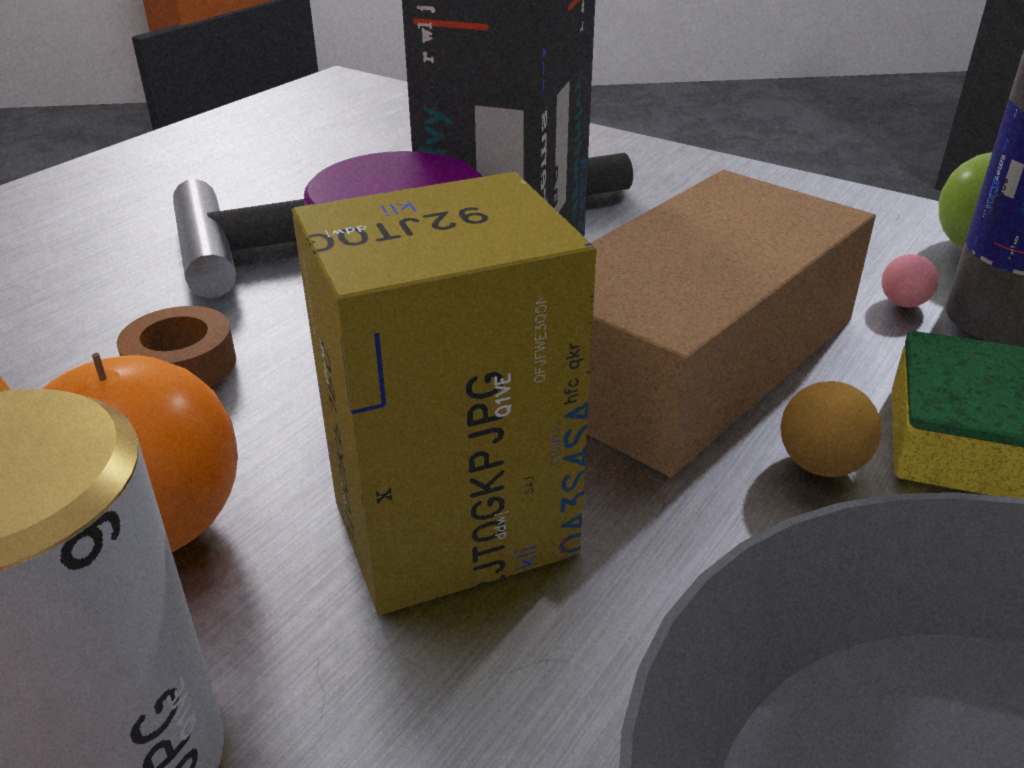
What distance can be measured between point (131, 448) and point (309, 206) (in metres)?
0.114

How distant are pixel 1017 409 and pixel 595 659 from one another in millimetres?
203

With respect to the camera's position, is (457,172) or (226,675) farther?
(457,172)

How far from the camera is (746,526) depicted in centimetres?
37.0

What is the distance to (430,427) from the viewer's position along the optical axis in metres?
0.295

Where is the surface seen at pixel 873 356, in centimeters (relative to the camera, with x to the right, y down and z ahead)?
(18.2, -1.4, 46.9)

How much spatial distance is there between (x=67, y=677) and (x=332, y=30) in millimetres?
2973

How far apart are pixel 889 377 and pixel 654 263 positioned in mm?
135

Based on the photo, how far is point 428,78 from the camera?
0.430 metres

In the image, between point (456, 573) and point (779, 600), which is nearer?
point (779, 600)

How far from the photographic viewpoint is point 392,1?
288.0cm

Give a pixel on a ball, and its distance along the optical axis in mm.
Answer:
(910, 280), 490 mm

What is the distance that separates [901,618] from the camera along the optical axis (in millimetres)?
320

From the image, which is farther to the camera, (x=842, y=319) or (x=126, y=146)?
(x=126, y=146)

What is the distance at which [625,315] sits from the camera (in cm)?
38.3

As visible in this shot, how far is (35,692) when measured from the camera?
8.42 inches

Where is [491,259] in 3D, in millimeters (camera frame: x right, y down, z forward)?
(-6, -37, 275)

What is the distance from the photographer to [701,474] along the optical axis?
1.298 feet
